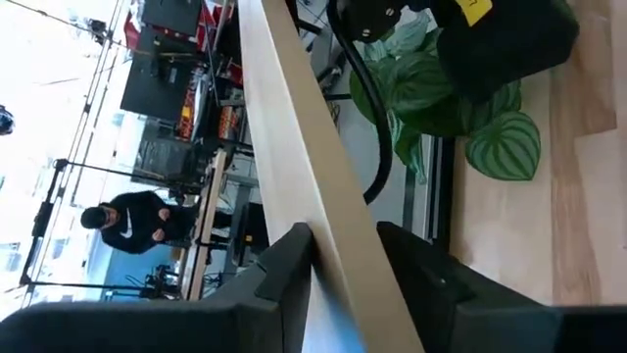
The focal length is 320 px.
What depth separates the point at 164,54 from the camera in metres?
2.186

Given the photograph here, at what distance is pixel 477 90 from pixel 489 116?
119 mm

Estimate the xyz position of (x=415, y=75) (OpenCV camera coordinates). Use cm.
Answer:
(8.1, -8.5, 25.6)

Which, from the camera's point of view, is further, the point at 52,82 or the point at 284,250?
the point at 52,82

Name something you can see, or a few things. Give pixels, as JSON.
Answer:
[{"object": "person", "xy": [138, 221]}]

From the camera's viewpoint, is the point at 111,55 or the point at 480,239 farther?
the point at 111,55

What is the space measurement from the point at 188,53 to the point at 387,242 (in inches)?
98.30

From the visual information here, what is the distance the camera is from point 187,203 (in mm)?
2543

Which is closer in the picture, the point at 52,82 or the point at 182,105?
the point at 182,105

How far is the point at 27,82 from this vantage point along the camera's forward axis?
132.39 inches

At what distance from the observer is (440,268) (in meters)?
0.071

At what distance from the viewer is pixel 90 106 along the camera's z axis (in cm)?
359.9

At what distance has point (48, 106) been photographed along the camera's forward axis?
3.459 metres

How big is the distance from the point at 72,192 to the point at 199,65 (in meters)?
2.432

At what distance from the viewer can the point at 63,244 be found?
3487 mm

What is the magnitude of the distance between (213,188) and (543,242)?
6.597 feet

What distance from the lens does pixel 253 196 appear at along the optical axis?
2.491 metres

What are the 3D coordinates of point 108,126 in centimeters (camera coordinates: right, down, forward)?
(-242.3, -61.1, 366.5)
